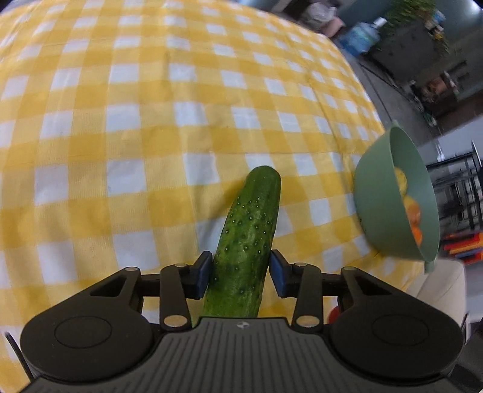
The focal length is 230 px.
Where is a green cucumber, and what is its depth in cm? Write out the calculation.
Location: (251, 230)
Opposite edges: (219, 237), (271, 249)
Size in pixels = √((271 − 219)² + (249 − 237)²) = 53 px
Real size ≈ 3.3 cm
Distance from the camera = focal length × real size / size in pixels = 230 × 3.3 / 53 = 14.3 cm
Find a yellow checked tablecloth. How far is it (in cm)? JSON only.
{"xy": [121, 121], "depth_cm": 16.1}
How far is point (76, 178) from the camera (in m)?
0.133
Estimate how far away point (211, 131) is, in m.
0.199
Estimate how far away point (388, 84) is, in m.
2.193
